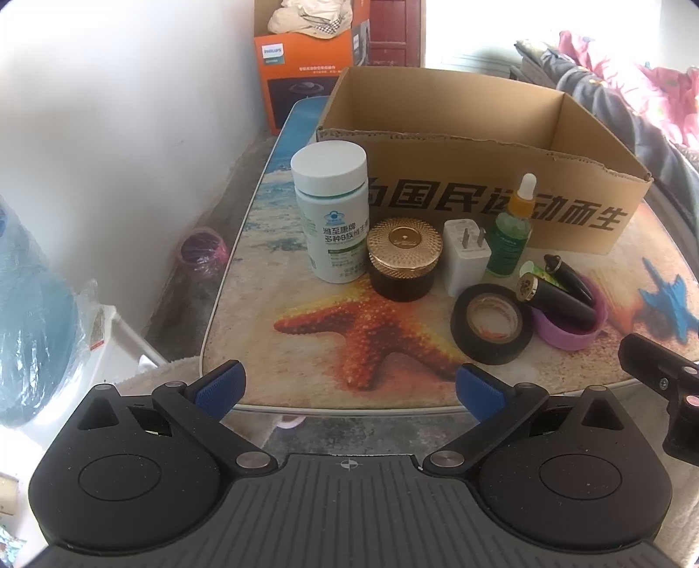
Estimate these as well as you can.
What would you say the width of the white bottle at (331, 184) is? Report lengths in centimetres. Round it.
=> Around 5 cm.
